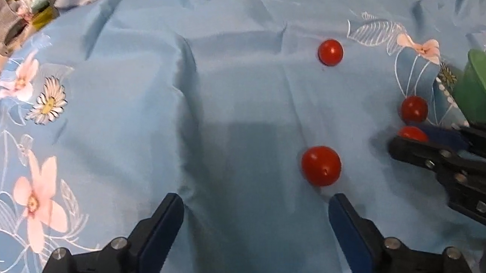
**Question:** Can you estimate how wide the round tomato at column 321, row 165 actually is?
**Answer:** 2.9 cm, roughly.

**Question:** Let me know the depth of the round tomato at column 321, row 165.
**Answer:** I'd say 15.2 cm.

